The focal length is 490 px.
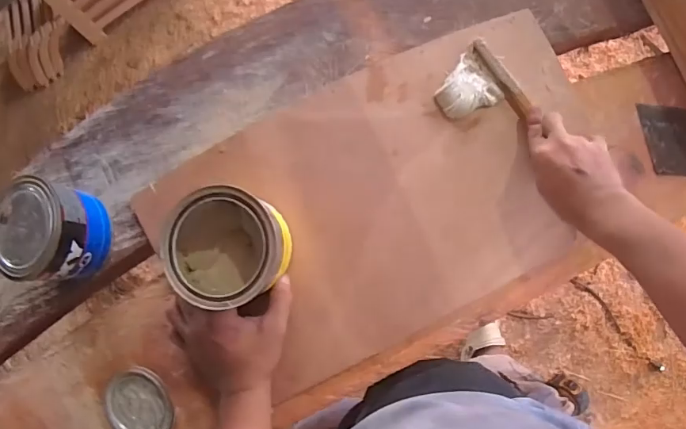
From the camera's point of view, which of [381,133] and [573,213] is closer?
[573,213]

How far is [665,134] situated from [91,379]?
79.7 cm

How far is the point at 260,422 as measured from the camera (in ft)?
1.45

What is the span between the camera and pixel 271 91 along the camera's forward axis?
1.823 feet

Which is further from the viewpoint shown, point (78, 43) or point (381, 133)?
point (78, 43)

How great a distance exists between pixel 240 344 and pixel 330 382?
0.12 m

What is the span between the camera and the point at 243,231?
1.519ft

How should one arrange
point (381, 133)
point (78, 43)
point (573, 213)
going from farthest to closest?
1. point (78, 43)
2. point (381, 133)
3. point (573, 213)

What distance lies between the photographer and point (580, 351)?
1.25m

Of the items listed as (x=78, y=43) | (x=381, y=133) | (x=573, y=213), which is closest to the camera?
(x=573, y=213)

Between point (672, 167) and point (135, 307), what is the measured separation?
70.0 cm

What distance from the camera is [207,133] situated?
54.6 centimetres

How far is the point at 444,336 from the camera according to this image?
0.53 m

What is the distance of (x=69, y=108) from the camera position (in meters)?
1.40

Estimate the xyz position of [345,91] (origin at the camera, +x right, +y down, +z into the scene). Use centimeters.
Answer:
(0.0, -13.9, 54.1)

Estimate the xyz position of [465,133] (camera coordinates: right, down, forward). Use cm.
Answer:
(13.6, -9.4, 53.9)

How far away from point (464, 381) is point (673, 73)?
1.682 feet

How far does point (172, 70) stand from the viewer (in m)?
0.56

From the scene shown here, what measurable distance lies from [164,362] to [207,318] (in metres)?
0.11

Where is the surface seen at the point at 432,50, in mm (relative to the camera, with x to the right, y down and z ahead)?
(98, -195, 544)

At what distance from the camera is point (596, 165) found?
449mm

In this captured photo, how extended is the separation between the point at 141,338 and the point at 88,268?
103mm
